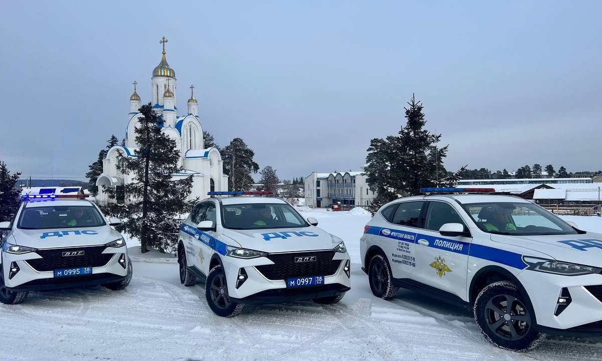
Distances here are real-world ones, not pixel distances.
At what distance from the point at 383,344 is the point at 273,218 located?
9.81ft

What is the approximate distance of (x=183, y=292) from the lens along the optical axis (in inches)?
299

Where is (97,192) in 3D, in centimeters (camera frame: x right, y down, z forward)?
(-2646, 160, 5462)

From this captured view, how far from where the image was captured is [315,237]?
6211mm

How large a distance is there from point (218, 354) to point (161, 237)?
9.46m

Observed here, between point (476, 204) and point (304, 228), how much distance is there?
8.73ft

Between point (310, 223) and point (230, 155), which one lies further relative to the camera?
point (230, 155)

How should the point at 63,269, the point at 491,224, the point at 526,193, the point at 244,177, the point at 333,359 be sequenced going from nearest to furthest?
the point at 333,359
the point at 491,224
the point at 63,269
the point at 526,193
the point at 244,177

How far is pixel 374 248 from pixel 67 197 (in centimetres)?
726

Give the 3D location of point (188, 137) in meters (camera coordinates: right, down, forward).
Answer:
(-14.86, -5.73, 55.41)

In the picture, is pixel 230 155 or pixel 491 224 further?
pixel 230 155

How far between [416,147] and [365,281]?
6514 mm

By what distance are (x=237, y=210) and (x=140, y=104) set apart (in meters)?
55.8

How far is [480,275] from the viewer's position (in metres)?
4.97

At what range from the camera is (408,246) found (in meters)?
6.36

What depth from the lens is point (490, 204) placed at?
582 centimetres

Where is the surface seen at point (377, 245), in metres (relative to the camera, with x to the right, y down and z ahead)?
(1.30, 1.11, 7.15)

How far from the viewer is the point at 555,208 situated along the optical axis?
109 feet

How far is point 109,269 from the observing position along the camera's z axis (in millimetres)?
6840

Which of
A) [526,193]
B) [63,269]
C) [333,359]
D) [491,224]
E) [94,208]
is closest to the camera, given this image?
[333,359]

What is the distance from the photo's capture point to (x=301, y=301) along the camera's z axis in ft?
21.9

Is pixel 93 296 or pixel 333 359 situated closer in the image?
pixel 333 359

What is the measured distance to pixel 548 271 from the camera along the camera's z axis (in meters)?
4.18
